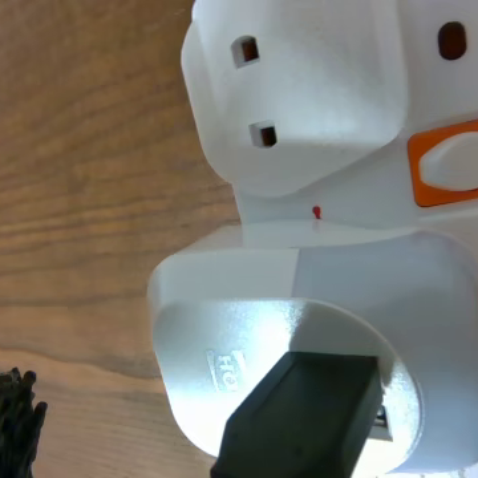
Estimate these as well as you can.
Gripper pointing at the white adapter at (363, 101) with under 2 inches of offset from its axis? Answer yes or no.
No

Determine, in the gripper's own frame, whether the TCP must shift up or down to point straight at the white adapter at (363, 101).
Up

